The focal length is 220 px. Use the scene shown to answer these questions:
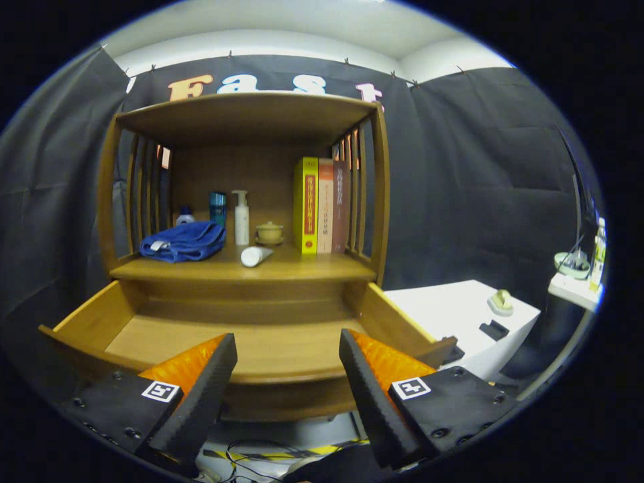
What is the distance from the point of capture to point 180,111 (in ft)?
0.940

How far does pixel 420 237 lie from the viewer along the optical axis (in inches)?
46.39

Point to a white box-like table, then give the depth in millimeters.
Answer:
(457, 315), 516 millimeters

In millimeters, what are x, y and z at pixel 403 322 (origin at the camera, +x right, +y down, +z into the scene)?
(120, 128, 278)

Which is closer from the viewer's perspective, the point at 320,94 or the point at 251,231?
the point at 320,94

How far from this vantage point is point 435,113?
1.141 metres

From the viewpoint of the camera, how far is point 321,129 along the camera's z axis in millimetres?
499

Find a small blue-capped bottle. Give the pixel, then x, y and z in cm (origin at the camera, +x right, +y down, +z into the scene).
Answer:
(184,215), at (-41.2, -9.6, 57.1)

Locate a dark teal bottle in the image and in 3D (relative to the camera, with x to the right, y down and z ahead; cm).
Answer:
(217, 207), at (-29.9, -11.7, 58.0)

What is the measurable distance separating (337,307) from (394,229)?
0.768m

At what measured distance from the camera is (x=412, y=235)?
1.165 metres

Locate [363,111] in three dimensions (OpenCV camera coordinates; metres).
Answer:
(0.095, -0.300, 0.367)

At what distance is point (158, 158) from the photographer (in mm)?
462

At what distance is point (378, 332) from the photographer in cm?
34.6

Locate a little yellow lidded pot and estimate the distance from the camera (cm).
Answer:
(270, 233), 61.5 cm

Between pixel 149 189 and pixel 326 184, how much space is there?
468mm

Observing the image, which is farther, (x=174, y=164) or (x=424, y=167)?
(x=424, y=167)

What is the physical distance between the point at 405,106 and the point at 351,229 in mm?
1252

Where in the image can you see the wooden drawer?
(88,315)

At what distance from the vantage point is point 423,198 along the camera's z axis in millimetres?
1163

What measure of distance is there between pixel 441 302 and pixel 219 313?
0.631 meters

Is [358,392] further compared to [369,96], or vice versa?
[369,96]

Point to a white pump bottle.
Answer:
(241, 217)
